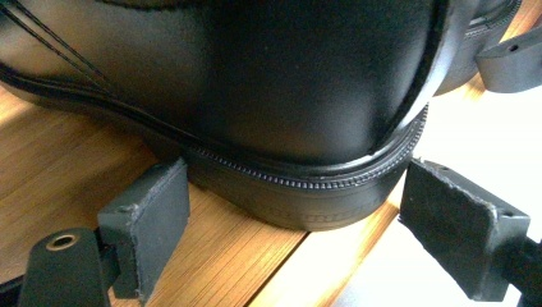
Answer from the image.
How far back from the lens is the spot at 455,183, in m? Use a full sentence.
The camera is separated from the spot at 455,183 by 0.070 m.
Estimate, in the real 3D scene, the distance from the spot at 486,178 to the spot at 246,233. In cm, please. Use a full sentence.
The distance of the spot at 486,178 from the spot at 246,233 is about 10.4 cm.
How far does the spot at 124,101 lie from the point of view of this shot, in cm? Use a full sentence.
The spot at 124,101 is at a depth of 8.8 cm.
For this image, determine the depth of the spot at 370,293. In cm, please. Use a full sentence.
Looking through the camera, the spot at 370,293 is about 9.8 cm away.
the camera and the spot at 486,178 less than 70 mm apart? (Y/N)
N
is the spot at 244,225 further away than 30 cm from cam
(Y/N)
N
